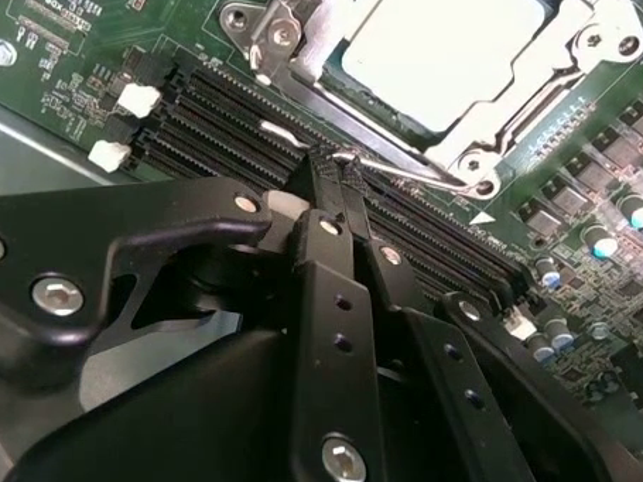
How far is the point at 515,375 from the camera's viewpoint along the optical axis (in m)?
0.106

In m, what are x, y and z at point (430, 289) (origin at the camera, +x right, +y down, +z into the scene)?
(0.039, 0.017, 0.206)

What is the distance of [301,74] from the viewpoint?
15.4 centimetres

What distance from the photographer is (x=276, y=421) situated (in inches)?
2.75

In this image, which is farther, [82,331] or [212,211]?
[212,211]

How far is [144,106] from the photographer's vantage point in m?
0.148

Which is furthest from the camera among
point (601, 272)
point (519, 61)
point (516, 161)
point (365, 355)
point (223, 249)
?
point (601, 272)

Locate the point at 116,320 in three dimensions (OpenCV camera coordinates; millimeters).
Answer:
(-33, 13, 89)

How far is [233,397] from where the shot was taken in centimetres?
7.3

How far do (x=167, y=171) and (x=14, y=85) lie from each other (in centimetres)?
5.2

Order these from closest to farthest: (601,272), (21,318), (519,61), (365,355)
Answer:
(21,318), (365,355), (519,61), (601,272)

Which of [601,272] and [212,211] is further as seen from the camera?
[601,272]

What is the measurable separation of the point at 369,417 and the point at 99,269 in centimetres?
4.1

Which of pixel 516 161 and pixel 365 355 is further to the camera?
pixel 516 161

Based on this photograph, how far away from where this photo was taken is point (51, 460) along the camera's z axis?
0.054m

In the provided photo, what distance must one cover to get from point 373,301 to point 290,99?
0.078 metres

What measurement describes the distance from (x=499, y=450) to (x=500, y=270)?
0.131 meters

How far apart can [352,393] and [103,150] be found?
0.112 metres

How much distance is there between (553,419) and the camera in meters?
0.099

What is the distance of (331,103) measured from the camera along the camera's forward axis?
6.44 inches

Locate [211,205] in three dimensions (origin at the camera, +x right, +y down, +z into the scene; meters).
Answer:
(-0.020, -0.007, 0.103)

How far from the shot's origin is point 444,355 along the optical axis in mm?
93

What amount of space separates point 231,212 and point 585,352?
0.183m
